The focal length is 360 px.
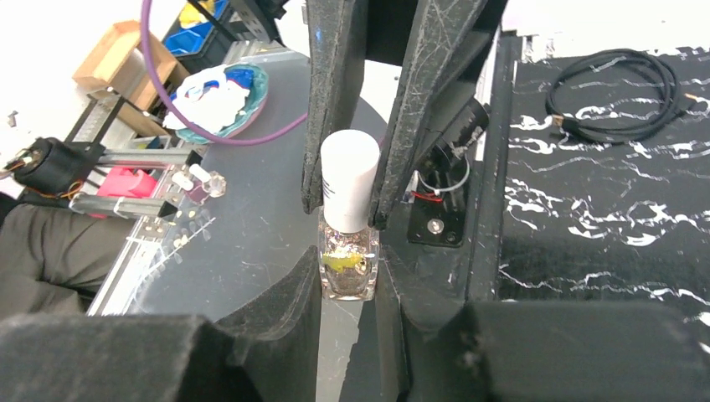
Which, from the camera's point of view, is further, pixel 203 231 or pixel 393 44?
pixel 203 231

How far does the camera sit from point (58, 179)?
712 mm

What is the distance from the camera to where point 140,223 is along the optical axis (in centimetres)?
65.3

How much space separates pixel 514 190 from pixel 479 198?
0.042 m

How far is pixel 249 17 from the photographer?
1.374 ft

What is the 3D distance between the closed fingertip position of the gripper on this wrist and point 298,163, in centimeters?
46.0

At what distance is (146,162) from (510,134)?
653 millimetres

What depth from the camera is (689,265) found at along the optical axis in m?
0.350

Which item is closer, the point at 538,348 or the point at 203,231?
the point at 538,348

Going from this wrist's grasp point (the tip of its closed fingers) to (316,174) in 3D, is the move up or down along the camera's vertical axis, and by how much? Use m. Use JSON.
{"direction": "up", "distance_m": 0.026}

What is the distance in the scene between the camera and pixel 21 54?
5.503 ft

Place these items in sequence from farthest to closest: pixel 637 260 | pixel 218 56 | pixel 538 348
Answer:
1. pixel 218 56
2. pixel 637 260
3. pixel 538 348

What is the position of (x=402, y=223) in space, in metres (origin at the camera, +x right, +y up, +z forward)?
(0.061, -0.024, 0.478)

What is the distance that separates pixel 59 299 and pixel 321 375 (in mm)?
1069

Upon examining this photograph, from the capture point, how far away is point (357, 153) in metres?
0.097

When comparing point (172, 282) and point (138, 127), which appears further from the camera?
point (138, 127)

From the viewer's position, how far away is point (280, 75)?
729 mm

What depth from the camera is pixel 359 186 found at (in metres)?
0.099

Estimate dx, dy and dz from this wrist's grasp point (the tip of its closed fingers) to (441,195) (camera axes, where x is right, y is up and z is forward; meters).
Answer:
(0.119, 0.029, 0.321)

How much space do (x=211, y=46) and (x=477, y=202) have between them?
6.848 ft

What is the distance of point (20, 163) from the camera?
2.268 ft

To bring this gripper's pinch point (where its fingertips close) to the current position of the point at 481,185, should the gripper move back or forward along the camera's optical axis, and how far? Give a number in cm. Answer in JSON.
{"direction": "forward", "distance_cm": 32.0}

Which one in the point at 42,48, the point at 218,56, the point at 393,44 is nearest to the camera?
the point at 393,44

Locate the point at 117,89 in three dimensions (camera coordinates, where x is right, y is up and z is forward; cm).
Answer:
(-122.7, 59.5, 185.2)

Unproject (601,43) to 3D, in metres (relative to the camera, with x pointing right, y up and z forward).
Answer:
(0.347, 0.228, 0.507)

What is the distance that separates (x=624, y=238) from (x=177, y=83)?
2.350 m

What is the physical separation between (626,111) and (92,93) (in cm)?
224.0
